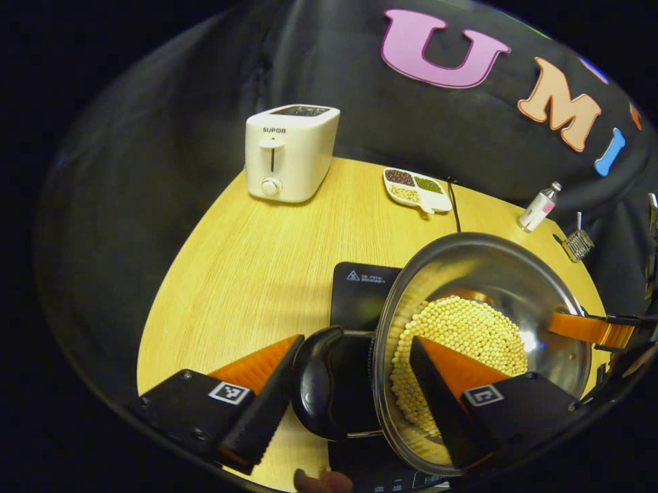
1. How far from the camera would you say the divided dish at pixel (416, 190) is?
442 millimeters
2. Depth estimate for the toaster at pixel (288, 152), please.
288 millimeters
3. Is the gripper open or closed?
The gripper is open, with its two fingers apart.
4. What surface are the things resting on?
They are on a light yellowish wooden table.
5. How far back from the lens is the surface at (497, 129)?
374 millimeters
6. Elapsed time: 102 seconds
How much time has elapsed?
102 seconds
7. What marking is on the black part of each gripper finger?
Each one has a small square black-and-white tag on it.
